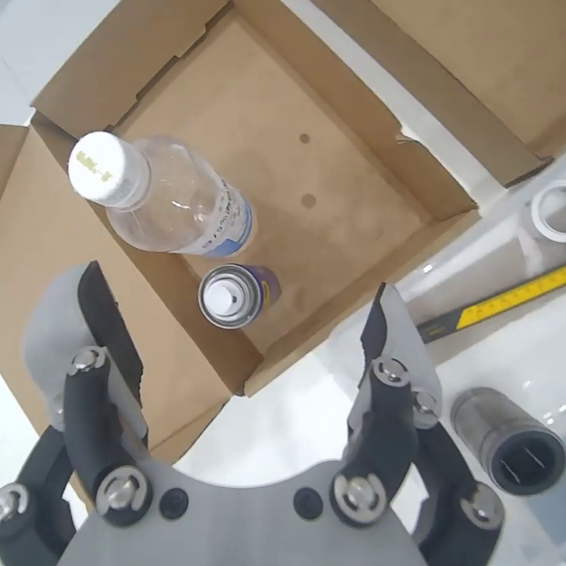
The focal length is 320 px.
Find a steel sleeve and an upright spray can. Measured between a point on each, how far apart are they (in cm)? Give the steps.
Steel sleeve: at (508, 442), depth ≈ 19.5 cm
Upright spray can: at (230, 306), depth ≈ 19.8 cm
Offset across the image ≈ 19.9 cm
Depth offset = 19.8 - 19.5 = 0.3 cm
Total distance = sqrt(offset across the image^2 + depth offset^2) = sqrt(19.9^2 + 0.3^2) = 19.9 cm
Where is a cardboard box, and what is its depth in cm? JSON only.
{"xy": [287, 111], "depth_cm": 29.4}
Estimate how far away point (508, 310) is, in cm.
24.7
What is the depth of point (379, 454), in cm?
6.9
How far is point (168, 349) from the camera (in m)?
0.264
